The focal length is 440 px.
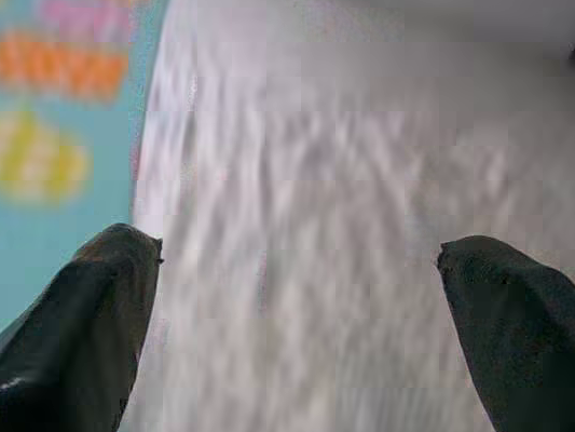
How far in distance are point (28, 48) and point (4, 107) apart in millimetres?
136

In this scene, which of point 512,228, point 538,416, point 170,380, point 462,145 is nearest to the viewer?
point 538,416

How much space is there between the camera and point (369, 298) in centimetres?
30.2

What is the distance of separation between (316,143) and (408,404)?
29.1cm

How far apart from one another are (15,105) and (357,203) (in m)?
0.30

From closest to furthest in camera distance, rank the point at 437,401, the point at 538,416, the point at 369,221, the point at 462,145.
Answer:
the point at 538,416, the point at 437,401, the point at 369,221, the point at 462,145

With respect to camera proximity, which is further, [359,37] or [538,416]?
[359,37]

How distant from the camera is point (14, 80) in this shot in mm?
386

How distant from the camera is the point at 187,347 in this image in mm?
230

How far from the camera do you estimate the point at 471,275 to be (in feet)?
0.30

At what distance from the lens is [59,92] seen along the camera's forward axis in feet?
1.29

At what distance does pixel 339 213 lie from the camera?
14.74 inches

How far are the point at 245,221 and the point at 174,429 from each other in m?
0.16

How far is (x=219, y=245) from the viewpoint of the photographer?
300 millimetres

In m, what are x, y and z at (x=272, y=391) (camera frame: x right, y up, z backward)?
(-0.008, -0.091, -0.225)

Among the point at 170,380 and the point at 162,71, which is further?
the point at 162,71

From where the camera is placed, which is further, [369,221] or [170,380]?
[369,221]

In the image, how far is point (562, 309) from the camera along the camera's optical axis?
0.07m

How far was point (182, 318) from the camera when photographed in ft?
0.80

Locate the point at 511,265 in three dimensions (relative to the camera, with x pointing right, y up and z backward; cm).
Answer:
(4.0, -0.9, -8.1)

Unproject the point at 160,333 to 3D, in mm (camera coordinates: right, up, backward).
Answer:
(-69, -63, -232)

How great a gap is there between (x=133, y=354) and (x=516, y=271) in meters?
0.07

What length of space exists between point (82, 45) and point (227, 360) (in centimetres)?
42.0
